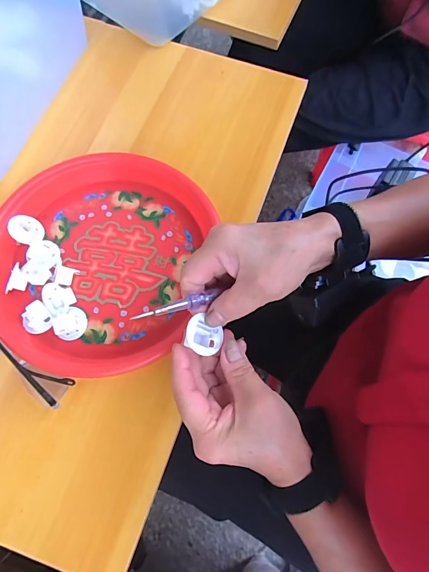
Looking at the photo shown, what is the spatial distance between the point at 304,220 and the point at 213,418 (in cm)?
16.3

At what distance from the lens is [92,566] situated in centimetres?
28.2

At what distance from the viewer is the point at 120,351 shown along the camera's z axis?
0.343 meters

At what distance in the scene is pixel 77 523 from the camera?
295 millimetres

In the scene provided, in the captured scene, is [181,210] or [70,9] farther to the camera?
[70,9]

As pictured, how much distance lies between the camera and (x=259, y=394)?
245mm

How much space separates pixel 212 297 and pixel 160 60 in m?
0.402

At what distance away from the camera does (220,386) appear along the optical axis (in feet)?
0.923

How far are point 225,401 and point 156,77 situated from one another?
45.8 cm

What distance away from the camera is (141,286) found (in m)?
0.370

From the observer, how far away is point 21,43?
1.585 feet

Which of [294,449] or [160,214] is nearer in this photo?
[294,449]

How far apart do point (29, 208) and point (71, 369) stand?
0.184 meters

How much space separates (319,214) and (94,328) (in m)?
0.240

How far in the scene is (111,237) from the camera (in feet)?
1.282

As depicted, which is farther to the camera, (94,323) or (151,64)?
(151,64)

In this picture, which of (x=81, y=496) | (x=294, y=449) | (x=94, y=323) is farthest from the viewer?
(x=94, y=323)

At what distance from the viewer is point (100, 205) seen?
40.5cm

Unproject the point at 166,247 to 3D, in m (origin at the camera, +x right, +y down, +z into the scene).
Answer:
(-0.052, -0.040, 0.386)

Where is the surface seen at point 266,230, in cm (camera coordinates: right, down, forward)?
(3.8, -4.0, 25.1)

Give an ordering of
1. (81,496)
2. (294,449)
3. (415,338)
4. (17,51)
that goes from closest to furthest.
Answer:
(415,338) < (294,449) < (81,496) < (17,51)

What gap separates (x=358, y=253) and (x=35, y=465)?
1.121 ft

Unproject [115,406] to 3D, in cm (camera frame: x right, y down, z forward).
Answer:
(-9.5, 11.7, 33.6)
